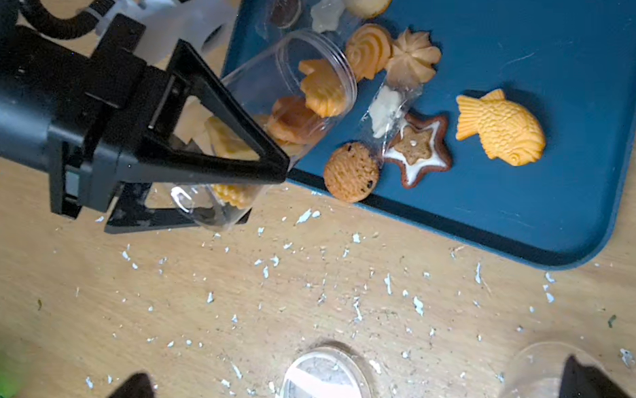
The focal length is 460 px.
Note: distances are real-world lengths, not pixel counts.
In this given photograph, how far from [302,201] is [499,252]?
15.0 cm

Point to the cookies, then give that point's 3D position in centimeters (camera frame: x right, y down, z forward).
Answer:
(501,126), at (11.5, -4.2, 27.3)

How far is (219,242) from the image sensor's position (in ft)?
1.29

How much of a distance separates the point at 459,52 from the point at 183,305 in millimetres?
293

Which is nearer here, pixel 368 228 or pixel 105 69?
pixel 105 69

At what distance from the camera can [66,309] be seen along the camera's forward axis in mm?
473

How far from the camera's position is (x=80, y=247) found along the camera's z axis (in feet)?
1.54

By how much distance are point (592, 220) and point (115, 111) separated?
0.26m

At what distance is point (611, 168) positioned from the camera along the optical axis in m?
0.26

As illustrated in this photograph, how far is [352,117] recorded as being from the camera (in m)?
0.34

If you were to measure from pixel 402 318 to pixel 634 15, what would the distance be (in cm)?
23.2

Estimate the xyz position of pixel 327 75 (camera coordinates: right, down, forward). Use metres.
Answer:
(0.007, -0.070, 0.270)

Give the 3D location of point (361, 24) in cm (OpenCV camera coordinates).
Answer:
(3.4, -12.4, 33.3)

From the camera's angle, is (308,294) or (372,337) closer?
(372,337)

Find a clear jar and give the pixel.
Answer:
(314, 50)

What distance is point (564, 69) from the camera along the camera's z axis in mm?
270

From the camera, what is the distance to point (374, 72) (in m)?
0.32

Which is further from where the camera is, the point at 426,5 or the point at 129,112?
the point at 426,5

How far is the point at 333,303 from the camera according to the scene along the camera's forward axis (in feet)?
1.12
